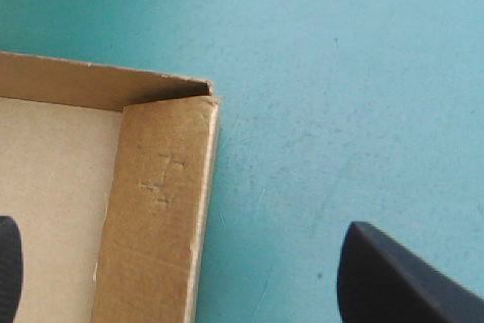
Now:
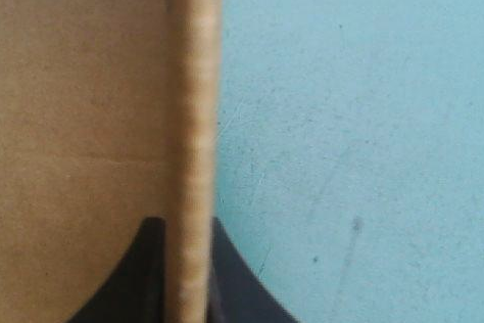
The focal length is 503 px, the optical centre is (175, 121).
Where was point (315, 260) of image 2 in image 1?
[319, 276]
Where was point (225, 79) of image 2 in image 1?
[222, 96]
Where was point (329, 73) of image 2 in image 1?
[326, 86]
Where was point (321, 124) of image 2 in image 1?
[320, 138]
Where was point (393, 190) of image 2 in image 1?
[396, 203]
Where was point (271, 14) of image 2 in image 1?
[265, 30]
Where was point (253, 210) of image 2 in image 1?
[255, 227]
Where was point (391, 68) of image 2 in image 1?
[389, 79]
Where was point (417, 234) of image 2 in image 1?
[422, 247]
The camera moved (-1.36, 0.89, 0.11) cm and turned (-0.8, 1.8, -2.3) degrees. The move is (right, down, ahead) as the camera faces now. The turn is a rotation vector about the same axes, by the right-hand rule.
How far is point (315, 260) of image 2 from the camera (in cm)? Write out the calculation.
In image 1: (319, 276)
Lens distortion: small
Corrected for the turn = (319, 276) rotated by (0.8, -1.8, 2.3) degrees = (295, 272)
Disparity in x = 295 − 315 = -20 px
Pixels from centre = 295 − 175 = 120 px
Depth = (focal length × move right − pixels from centre × move ahead) / disparity = (503 × (-1.36) − 120 × 0.11) / (-20) = (-684.08 − 13.2) / (-20) = -697.28 / (-20) = 34.9 cm
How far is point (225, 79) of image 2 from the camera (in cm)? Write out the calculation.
In image 1: (222, 96)
Lens distortion: small
Corrected for the turn = (222, 96) rotated by (0.8, -1.8, 2.3) degrees = (207, 91)
Disparity in x = 207 − 225 = -18 px
Pixels from centre = 207 − 175 = 32 px
Depth = (focal length × move right − pixels from centre × move ahead) / disparity = (503 × (-1.36) − 32 × 0.11) / (-18) = (-684.08 − 3.52) / (-18) = -687.6 / (-18) = 38.2 cm
